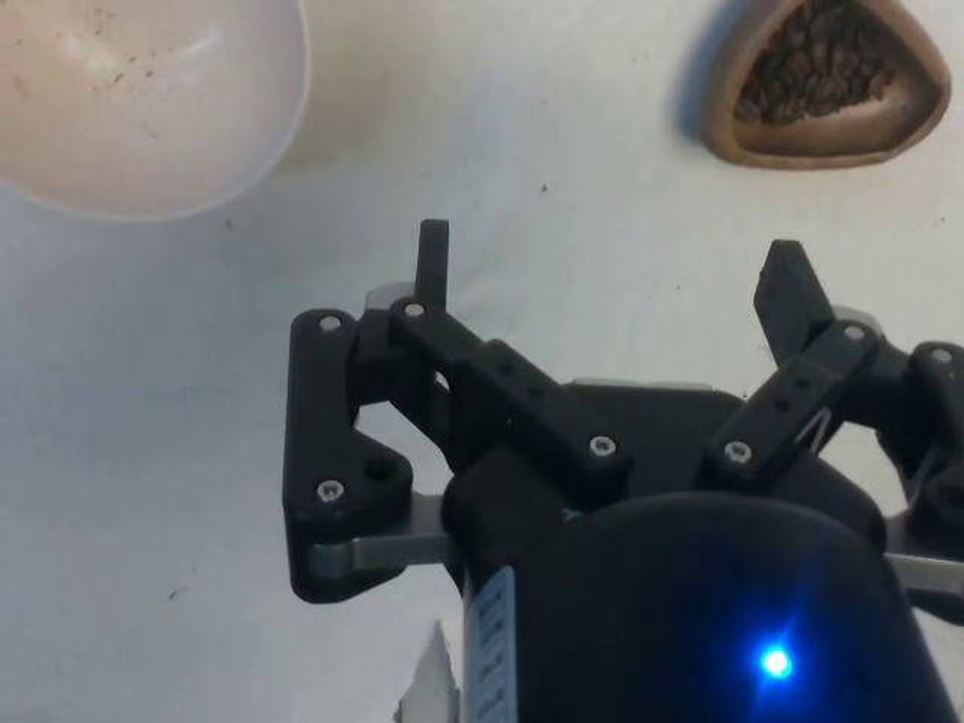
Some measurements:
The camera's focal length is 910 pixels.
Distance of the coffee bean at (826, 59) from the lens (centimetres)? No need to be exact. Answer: 34 cm
